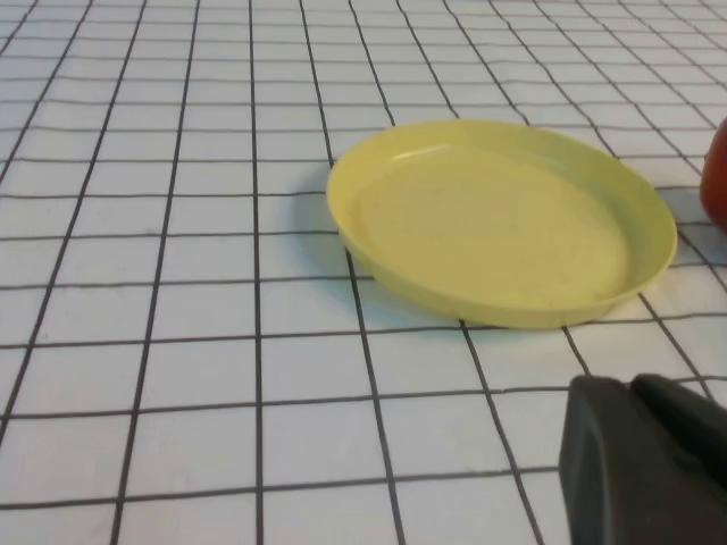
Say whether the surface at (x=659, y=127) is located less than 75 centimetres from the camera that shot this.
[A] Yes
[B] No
[A]
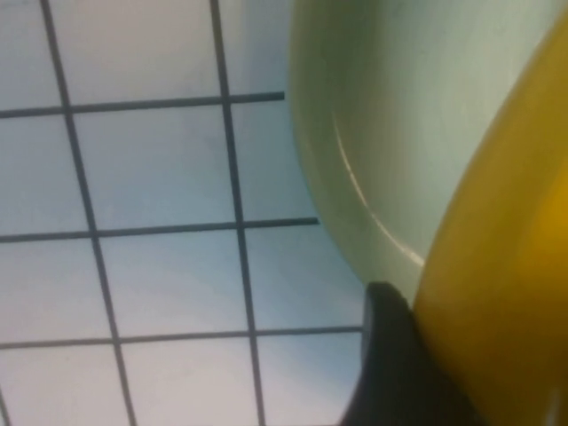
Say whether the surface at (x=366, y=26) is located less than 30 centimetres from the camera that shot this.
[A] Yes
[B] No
[A]
